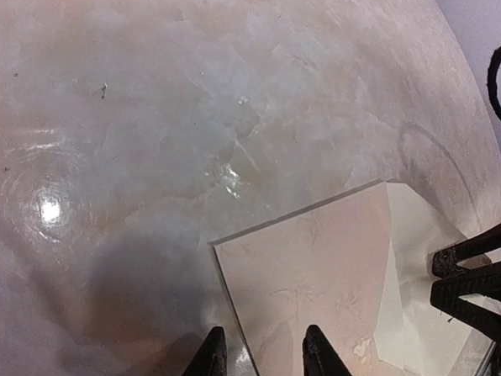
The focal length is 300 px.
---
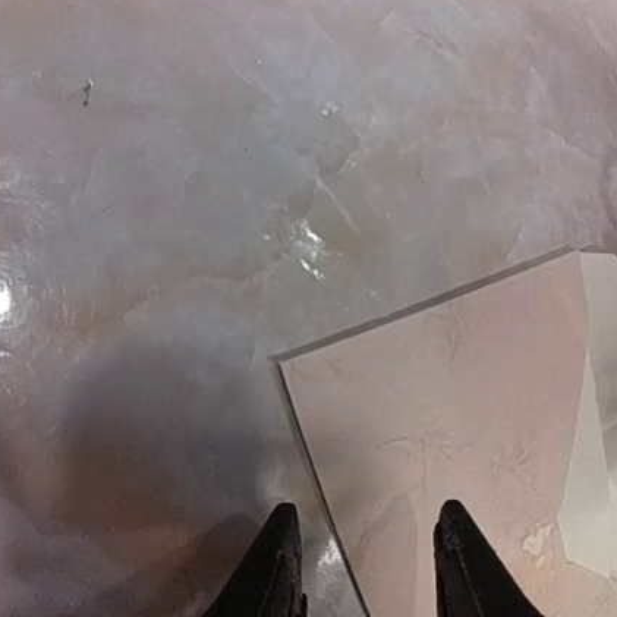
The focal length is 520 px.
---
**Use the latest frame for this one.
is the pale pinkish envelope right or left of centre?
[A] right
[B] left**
A

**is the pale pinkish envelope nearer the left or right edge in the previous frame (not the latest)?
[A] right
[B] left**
A

